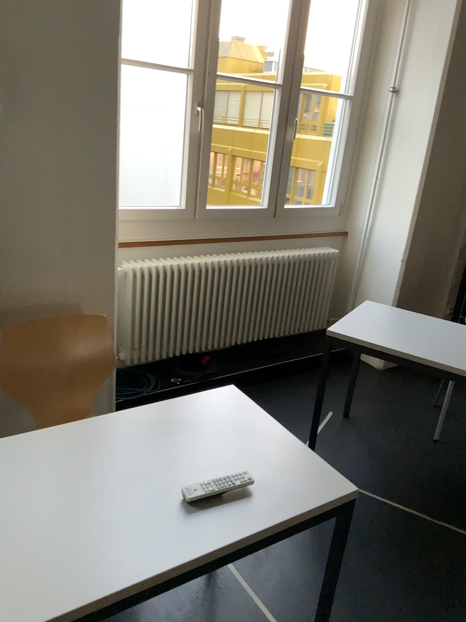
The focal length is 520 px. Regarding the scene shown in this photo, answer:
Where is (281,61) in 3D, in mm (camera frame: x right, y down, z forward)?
(301, -1482, 3145)

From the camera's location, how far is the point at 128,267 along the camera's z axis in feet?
9.19

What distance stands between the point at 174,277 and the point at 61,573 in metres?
2.09

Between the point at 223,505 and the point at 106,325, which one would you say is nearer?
the point at 223,505

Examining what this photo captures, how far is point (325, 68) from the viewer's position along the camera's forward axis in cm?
388

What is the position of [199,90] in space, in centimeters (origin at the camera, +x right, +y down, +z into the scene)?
(-18, -117, 283)

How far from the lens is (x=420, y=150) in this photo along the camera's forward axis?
3289 millimetres

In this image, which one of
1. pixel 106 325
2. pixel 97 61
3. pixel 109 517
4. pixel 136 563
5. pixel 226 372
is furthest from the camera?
pixel 226 372

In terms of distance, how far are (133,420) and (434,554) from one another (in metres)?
1.43

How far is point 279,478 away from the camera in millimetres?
1324

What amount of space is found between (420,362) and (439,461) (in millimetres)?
830

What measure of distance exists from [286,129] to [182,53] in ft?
2.68

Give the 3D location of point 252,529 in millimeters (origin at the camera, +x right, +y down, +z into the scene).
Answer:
(46, 510, 1168)

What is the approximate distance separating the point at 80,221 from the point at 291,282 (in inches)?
67.9

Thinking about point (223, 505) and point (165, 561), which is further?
point (223, 505)

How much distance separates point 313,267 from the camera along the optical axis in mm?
3562

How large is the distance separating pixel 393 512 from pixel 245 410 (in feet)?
3.71

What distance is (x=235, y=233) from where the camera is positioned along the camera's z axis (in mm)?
3262

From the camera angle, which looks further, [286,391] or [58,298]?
[286,391]

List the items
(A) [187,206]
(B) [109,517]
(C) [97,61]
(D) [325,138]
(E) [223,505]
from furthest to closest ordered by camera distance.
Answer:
(D) [325,138], (A) [187,206], (C) [97,61], (E) [223,505], (B) [109,517]

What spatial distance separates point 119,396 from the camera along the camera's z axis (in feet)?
9.42

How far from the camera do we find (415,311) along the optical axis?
3797 mm

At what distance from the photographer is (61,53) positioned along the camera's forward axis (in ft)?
6.20
